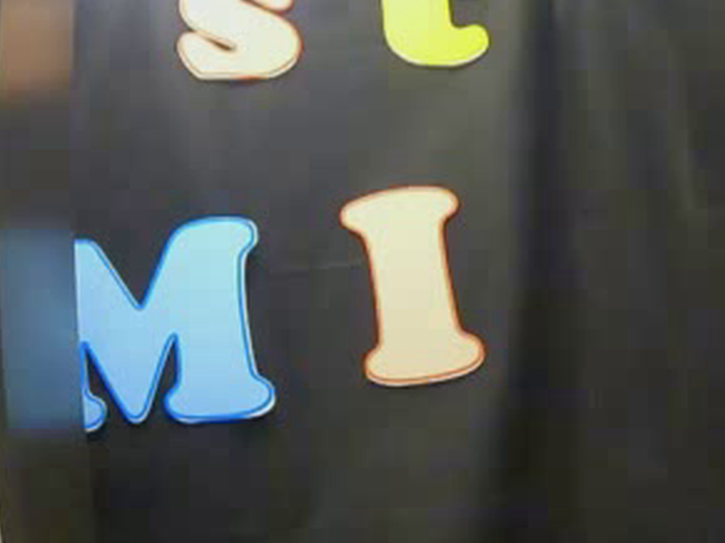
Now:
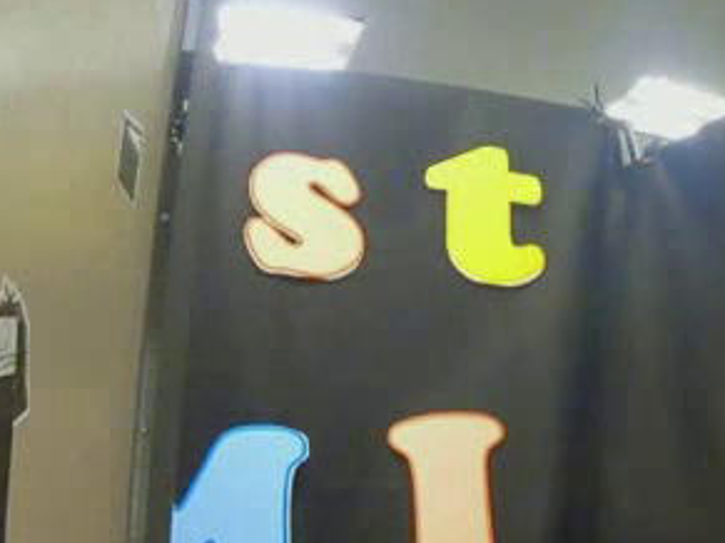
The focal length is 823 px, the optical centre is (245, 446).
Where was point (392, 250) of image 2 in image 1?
[330, 45]
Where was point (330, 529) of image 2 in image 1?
[288, 311]
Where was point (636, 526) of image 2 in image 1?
[604, 289]
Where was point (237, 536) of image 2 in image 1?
[198, 327]
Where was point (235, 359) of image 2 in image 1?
[182, 161]
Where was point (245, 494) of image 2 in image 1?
[203, 284]
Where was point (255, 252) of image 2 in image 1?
[191, 63]
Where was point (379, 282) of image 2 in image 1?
[320, 75]
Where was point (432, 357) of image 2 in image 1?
[380, 138]
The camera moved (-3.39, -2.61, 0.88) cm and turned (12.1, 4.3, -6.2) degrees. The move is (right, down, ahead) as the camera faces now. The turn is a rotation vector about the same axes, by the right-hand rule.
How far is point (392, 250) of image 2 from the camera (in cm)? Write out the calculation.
Same point in image 1: (330, 45)
Lens distortion: too large to triangulate
Depth ≈ 32.2 cm
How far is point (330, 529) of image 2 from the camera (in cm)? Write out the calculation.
Same point in image 1: (288, 311)
Lens distortion: too large to triangulate
Depth ≈ 30.1 cm
